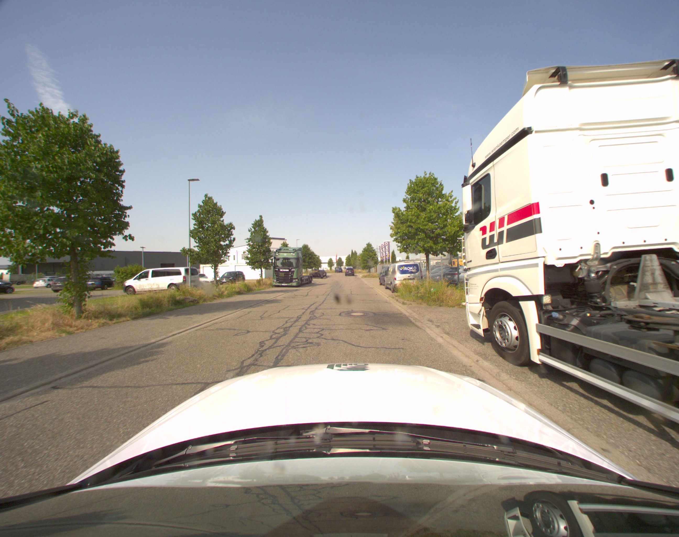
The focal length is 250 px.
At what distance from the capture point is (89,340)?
589 centimetres

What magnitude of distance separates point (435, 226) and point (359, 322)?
547 cm

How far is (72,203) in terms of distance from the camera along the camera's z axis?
7426mm

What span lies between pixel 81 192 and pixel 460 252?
9.94m

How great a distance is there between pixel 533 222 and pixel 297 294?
14.6 meters

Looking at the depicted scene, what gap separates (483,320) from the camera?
4.58 metres

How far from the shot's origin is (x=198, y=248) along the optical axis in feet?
48.3

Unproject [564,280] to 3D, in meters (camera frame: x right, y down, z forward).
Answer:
(3.19, 0.19, 3.68)

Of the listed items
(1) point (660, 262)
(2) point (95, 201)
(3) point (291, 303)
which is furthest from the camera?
(3) point (291, 303)

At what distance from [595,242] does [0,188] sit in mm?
11178

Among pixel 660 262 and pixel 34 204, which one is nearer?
pixel 660 262

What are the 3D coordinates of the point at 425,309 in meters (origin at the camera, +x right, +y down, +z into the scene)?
(2.78, 1.43, 8.70)

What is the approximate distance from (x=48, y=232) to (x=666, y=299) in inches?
511

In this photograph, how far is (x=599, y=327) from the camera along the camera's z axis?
2.56 m

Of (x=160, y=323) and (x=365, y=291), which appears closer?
(x=160, y=323)

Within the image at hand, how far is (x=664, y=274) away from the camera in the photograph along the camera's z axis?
126 inches

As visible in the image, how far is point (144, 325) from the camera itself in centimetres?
750

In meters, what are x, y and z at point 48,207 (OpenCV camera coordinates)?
(-7.31, -1.44, 6.27)

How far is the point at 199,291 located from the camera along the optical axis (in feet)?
44.7

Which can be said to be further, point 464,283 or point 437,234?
point 437,234

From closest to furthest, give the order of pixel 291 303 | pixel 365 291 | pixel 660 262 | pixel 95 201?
pixel 660 262 < pixel 95 201 < pixel 291 303 < pixel 365 291

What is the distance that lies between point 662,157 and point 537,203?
1693mm

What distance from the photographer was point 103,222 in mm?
7453
